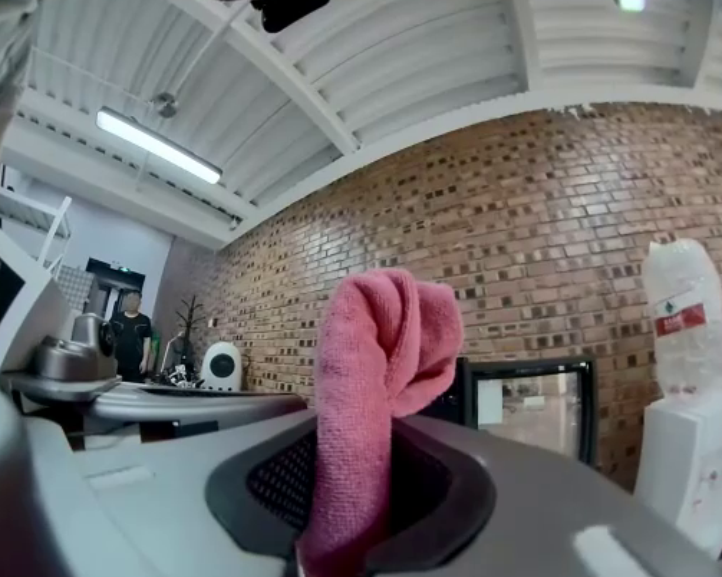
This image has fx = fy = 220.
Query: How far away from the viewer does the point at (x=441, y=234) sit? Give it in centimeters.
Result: I'd estimate 105.2 centimeters.
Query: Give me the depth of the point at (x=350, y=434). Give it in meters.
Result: Around 0.072 meters.
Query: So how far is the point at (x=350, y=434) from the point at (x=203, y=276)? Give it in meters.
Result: Estimated: 3.668 meters.
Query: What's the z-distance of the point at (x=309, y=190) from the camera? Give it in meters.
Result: Depth: 1.828 meters.
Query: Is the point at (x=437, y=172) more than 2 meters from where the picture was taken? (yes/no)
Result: No.
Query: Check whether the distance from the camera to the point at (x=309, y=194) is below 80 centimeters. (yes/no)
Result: No.
